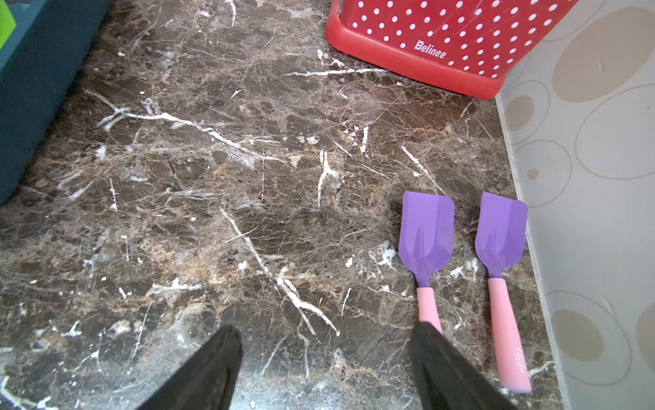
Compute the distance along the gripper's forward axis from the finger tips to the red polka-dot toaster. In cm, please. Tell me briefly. Something like 28.8 cm.
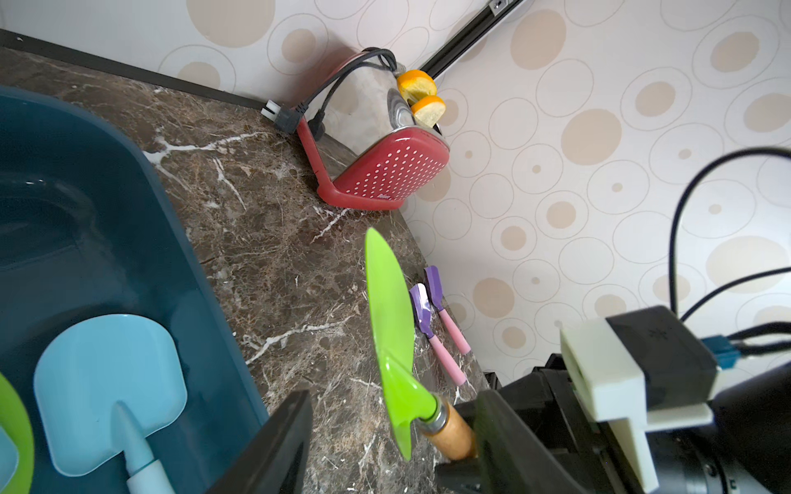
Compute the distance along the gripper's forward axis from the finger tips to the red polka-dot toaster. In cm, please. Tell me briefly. Something like 37.1 cm.
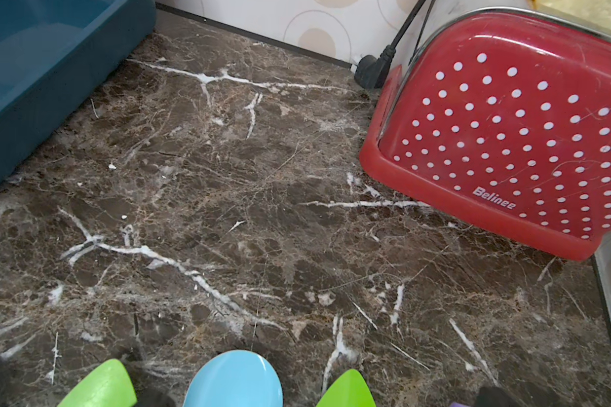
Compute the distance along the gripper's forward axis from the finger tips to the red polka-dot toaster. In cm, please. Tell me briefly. Something like 20.8 cm.
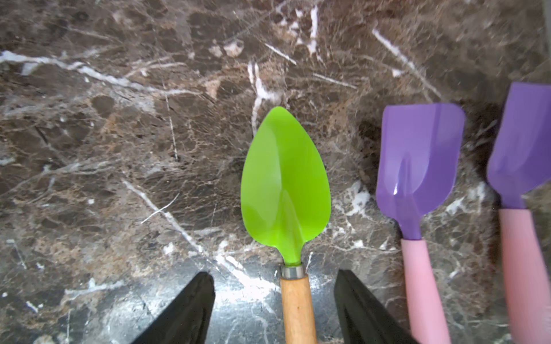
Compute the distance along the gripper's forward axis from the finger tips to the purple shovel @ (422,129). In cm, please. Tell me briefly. Something like 8.4 cm.
